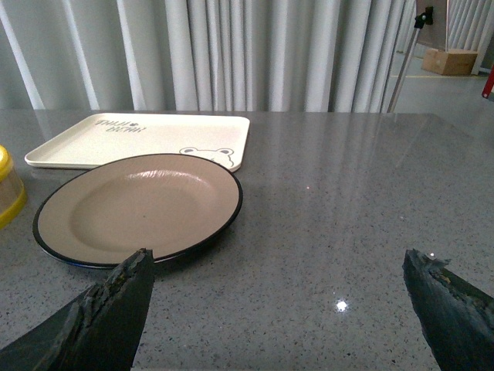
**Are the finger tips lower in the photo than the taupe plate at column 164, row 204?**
yes

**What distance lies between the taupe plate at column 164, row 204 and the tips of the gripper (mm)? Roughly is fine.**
309

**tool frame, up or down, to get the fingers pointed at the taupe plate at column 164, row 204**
down

